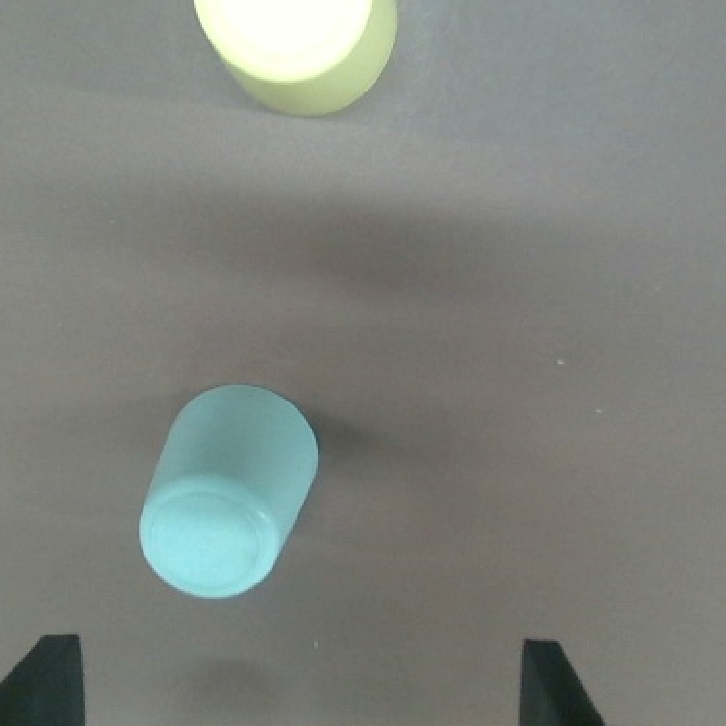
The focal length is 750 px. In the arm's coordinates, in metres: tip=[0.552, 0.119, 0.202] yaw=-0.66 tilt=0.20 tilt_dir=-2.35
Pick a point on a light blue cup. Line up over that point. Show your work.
Light blue cup: at (241, 455)
Going straight down, the gripper lands at: (341, 378)
Error right in the picture: about -0.040 m
Error up in the picture: about -0.015 m
Picture right, in the arm's axes = (cos(yaw), sin(yaw)) = (cos(-0.66), sin(-0.66)) = (0.790, -0.613)
Picture up, in the arm's axes = (-sin(yaw), cos(yaw)) = (0.613, 0.790)
Move = error right * picture right + error up * picture up = -0.040 * (0.790, -0.613) + (-0.015) * (0.613, 0.790) = (-0.041, 0.013) m
New position = tip + move = (0.552, 0.119) + (-0.041, 0.013) = (0.511, 0.132) m
Length of the move = sqrt((-0.041)^2 + 0.013^2) = 0.043 m
Lined up already (within 0.02 m)? 0.043 >= 0.02, so no
